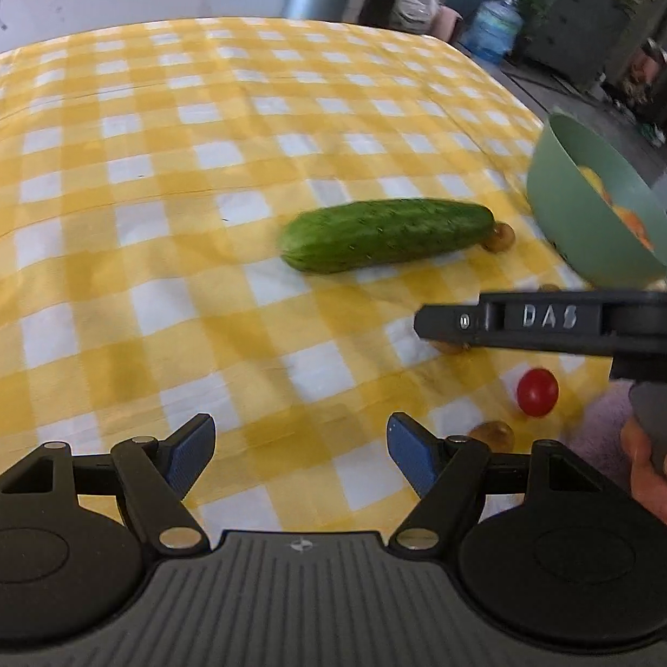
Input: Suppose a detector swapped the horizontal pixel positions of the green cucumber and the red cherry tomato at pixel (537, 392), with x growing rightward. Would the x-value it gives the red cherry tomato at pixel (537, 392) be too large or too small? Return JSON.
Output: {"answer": "too small"}
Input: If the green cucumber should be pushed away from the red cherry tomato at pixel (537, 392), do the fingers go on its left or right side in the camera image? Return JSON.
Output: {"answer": "right"}
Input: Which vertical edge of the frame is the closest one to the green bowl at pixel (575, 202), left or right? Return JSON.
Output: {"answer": "right"}
